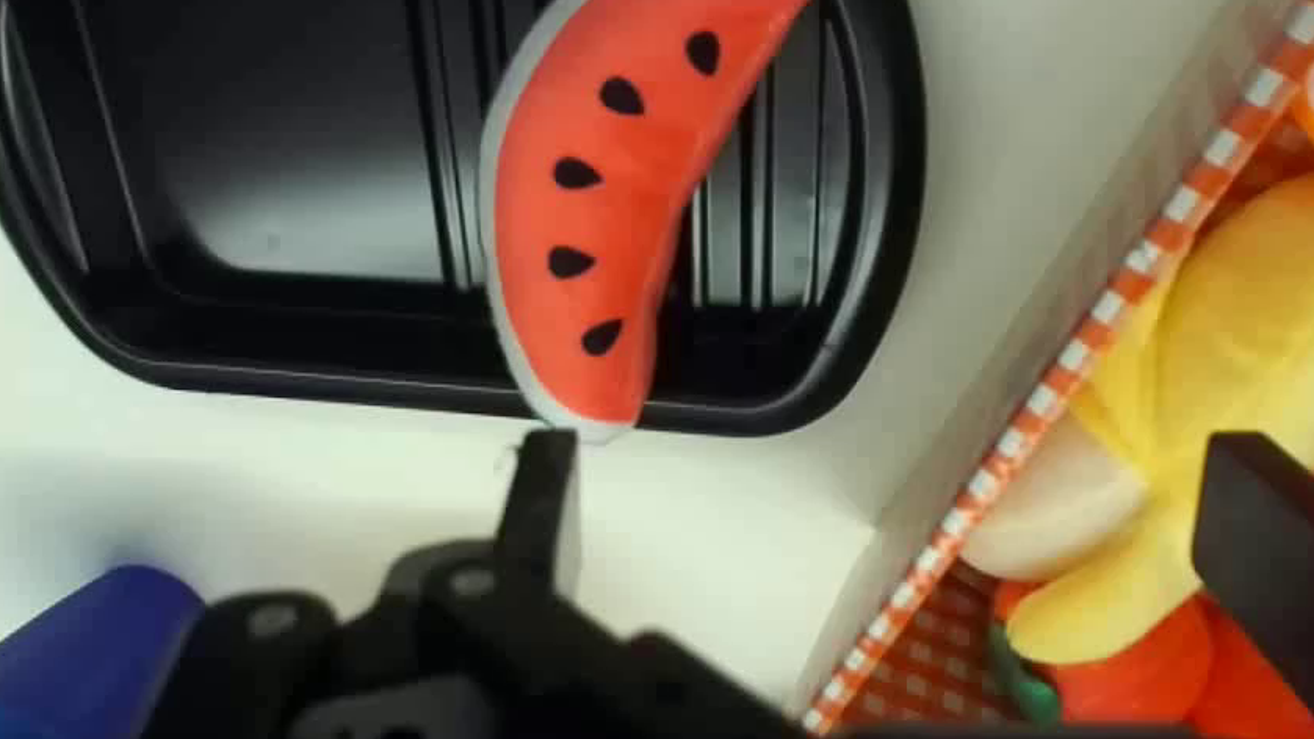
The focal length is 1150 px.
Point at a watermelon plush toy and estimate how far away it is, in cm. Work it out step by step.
Pixel: (652, 43)
Opposite edges: (495, 97), (698, 181)
Span in the image = sqrt((698 - 495)**2 + (181 - 97)**2) = 220 px
Physical span ~ 4.9 cm
Distance from the camera = focal length * physical span / span in the image = 1150 * 4.9 / 220 = 25.6 cm
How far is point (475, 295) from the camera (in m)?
0.34
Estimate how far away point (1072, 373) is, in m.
0.20
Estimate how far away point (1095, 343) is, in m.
0.20
